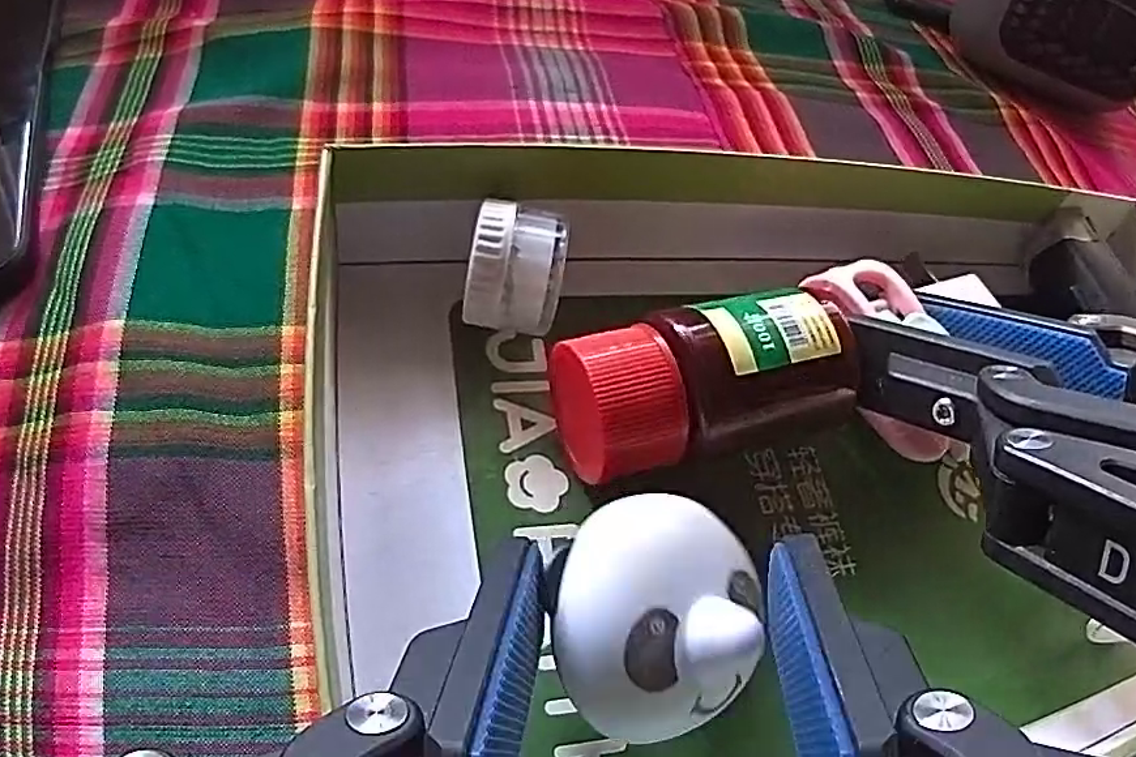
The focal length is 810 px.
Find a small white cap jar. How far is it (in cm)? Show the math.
Pixel: (516, 262)
Opposite edges: (505, 333), (525, 213)
Apparent size = √((525 − 505)² + (333 − 213)²) = 122 px
Physical size ≈ 2.5 cm
Distance = focal length × physical size / apparent size = 810 × 2.5 / 122 = 16.6 cm
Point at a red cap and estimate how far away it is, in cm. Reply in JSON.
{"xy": [624, 405], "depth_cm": 13.9}
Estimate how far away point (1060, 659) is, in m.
0.158
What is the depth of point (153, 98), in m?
0.196
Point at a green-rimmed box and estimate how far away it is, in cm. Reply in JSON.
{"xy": [718, 165], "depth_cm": 17.9}
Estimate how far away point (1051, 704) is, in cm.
15.0
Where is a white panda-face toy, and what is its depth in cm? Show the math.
Pixel: (660, 634)
Opposite edges: (551, 618), (760, 618)
Apparent size = 760 − 551 = 209 px
Physical size ≈ 2.9 cm
Distance = focal length × physical size / apparent size = 810 × 2.9 / 209 = 11.2 cm
